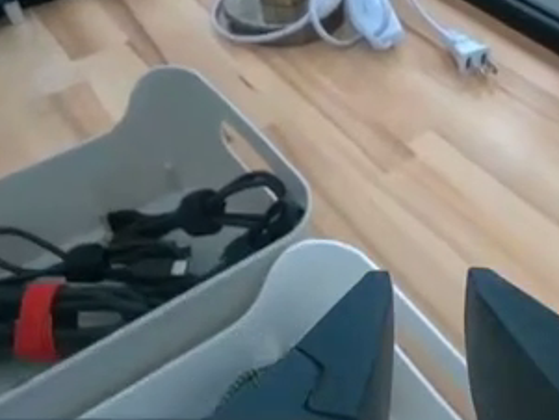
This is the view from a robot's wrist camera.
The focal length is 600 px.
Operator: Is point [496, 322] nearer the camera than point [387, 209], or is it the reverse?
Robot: Closer: point [496, 322]
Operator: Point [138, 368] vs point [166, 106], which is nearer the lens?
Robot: It looks like point [138, 368] is nearer.
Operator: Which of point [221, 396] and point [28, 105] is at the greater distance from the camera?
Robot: I think point [28, 105].
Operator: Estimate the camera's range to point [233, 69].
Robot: Close to 44.8 cm.
